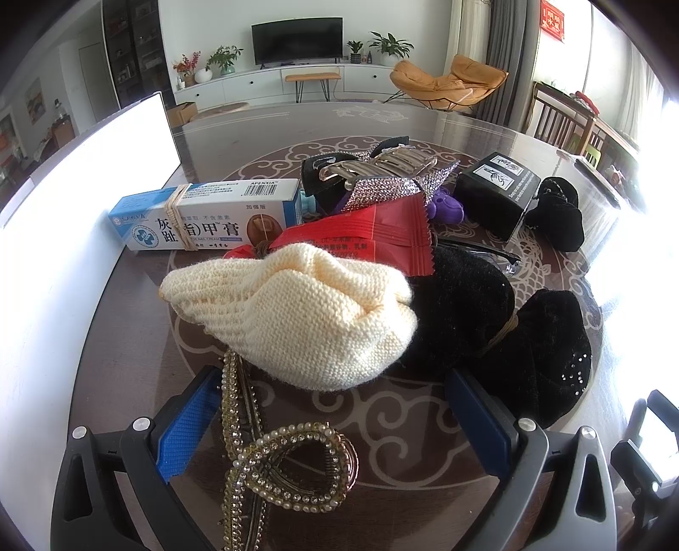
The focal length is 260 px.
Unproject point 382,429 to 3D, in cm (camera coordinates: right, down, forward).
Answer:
(2.3, 6.3, 10.9)

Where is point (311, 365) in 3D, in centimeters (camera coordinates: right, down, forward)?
(-0.7, 2.1, 7.6)

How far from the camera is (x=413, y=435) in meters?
0.106

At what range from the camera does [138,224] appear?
0.149 meters

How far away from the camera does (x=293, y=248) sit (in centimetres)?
8.0

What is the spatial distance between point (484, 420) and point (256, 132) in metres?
0.403

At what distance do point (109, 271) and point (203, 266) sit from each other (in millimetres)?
150

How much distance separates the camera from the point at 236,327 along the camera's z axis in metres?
0.087

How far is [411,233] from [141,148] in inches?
10.74

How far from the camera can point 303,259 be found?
0.077 metres

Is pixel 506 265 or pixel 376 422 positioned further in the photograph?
pixel 506 265

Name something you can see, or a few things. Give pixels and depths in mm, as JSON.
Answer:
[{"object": "black velvet scrunchie", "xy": [539, 351], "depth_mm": 87}, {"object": "pearl hair clip", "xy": [292, 462], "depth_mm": 100}]

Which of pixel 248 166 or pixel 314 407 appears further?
pixel 248 166

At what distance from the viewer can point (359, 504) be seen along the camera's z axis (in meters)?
0.088

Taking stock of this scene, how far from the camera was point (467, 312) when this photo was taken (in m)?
0.096

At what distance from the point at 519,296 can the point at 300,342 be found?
0.523 ft

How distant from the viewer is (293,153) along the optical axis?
0.261m

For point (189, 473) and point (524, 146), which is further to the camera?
point (524, 146)
